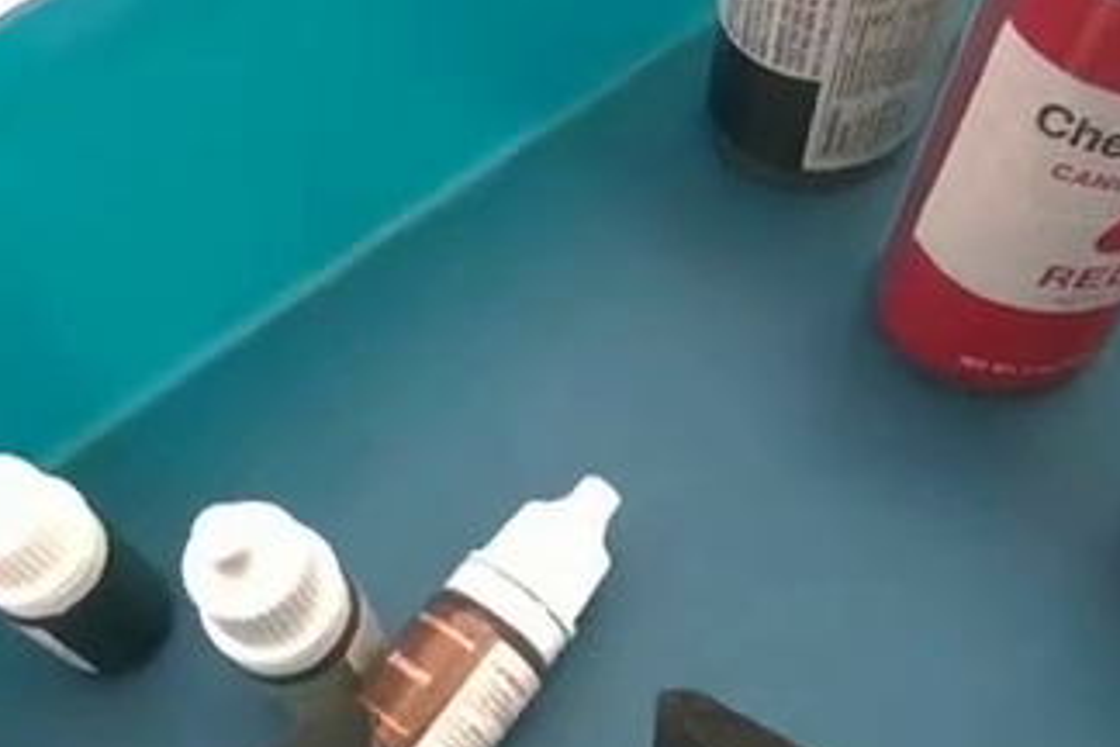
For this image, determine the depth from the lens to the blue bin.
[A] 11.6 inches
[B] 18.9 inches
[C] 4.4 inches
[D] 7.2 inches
[D]
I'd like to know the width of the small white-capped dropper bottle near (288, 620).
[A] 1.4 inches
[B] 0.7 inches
[B]
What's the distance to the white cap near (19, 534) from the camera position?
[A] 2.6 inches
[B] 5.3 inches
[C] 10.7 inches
[B]
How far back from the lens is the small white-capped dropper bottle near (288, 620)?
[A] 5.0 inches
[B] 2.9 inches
[A]
